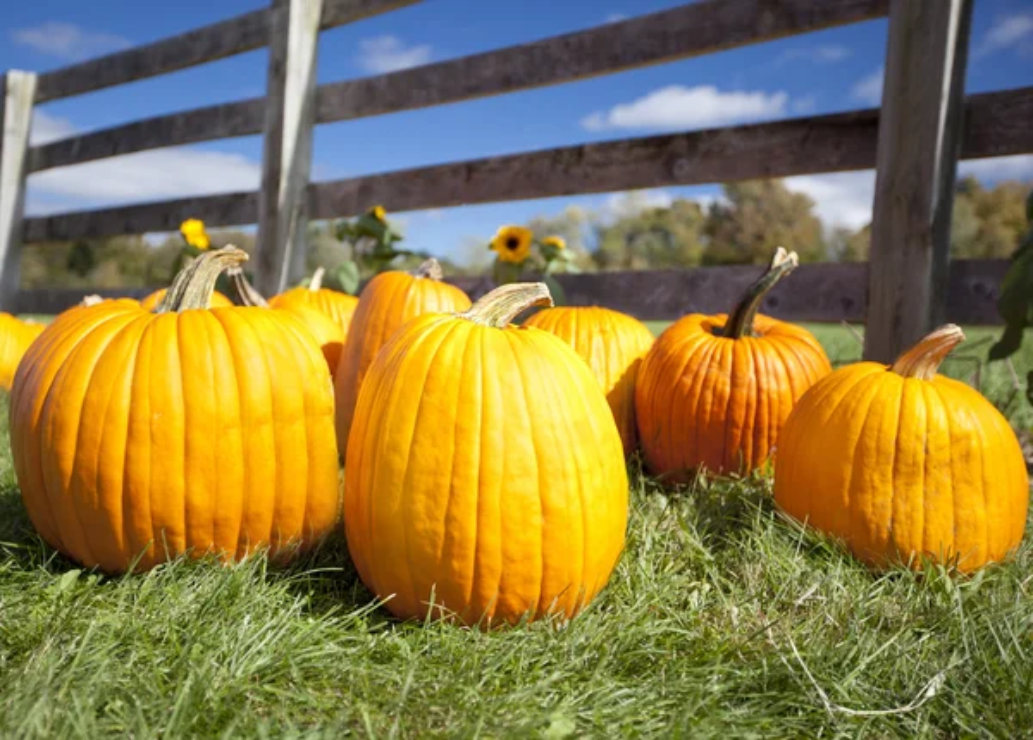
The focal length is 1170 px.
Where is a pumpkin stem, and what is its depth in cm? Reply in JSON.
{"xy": [758, 295], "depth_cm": 138.9}
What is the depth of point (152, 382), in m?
1.068
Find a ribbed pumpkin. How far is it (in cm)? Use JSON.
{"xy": [482, 468], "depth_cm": 100.9}
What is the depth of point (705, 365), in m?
1.389
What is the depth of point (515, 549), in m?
1.015
